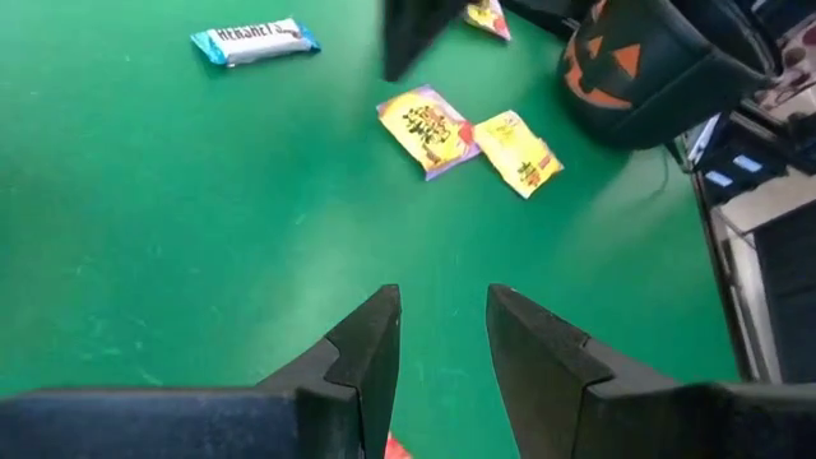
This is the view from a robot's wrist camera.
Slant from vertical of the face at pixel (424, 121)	89°
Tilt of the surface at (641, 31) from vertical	9°
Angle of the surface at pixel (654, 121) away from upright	10°
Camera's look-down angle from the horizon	55°
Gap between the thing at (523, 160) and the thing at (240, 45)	15 centimetres
